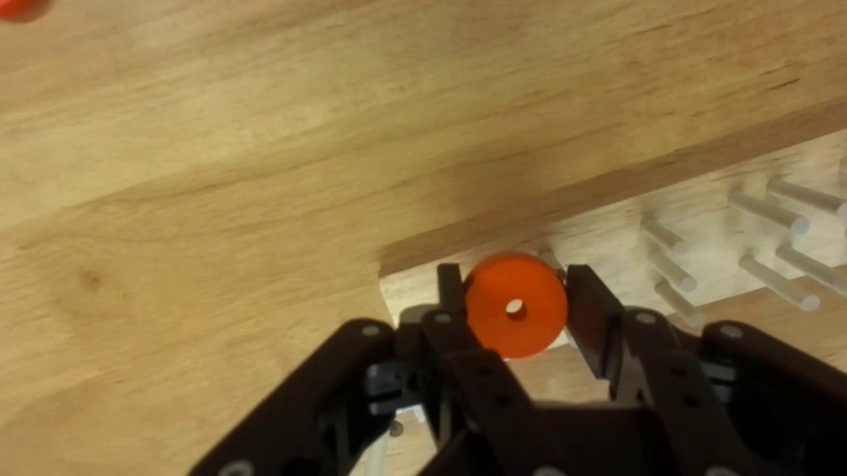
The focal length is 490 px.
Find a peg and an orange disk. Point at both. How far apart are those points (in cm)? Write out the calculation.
Peg: at (765, 210), depth ≈ 16.7 cm
Orange disk: at (516, 298), depth ≈ 16.2 cm
Gap across the image ≈ 9.1 cm
Depth gap = 16.7 - 16.2 = 0.5 cm
Distance = √(gap across the image² + depth gap²) = √(9.1² + 0.5²) = 9.1 cm
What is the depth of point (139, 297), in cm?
21.3
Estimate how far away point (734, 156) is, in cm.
18.3
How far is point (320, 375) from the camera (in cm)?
10.1
